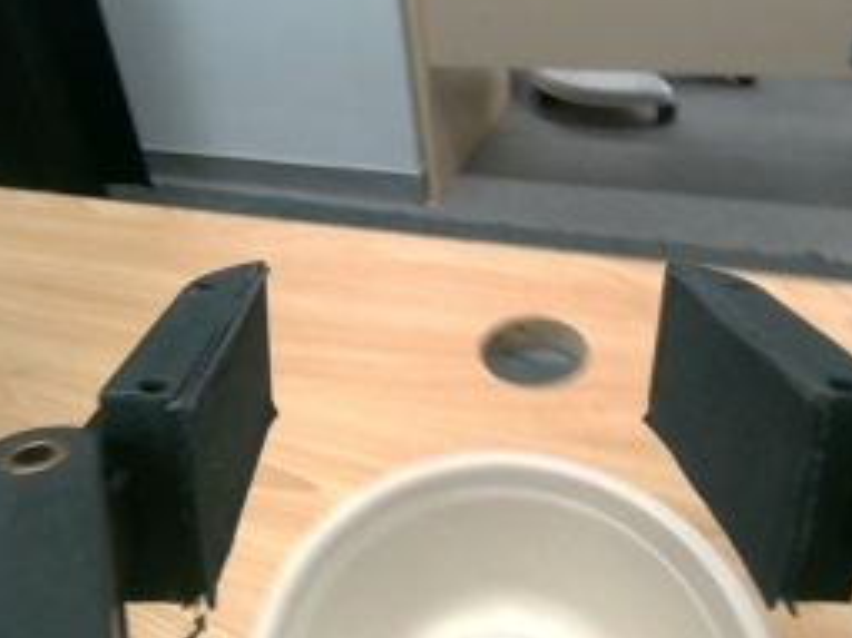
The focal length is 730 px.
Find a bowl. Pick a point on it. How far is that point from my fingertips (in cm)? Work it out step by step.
Where the fingertips would meet: at (459, 322), depth ≈ 11.2 cm
Bowl: at (516, 569), depth ≈ 22.9 cm
Forward = object depth - fingertip depth = 22.9 - 11.2 = 11.7 cm
Right of the fingertips ≈ 2.8 cm
Down from the fingertips ≈ 8.7 cm
Total distance = √(forward² + right² + down²) = √(11.7² + 2.8² + 8.7²) = 14.8 cm
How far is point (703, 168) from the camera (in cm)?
163.6
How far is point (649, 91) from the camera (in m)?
1.794
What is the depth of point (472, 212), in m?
1.612
